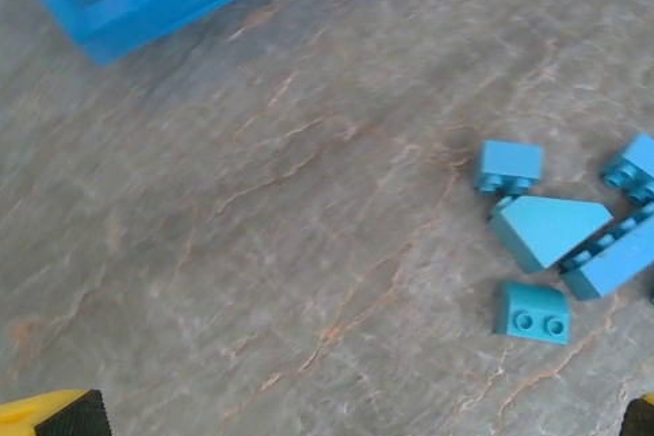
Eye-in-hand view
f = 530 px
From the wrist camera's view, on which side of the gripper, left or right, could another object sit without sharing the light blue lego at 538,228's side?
left
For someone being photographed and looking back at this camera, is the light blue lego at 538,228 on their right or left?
left
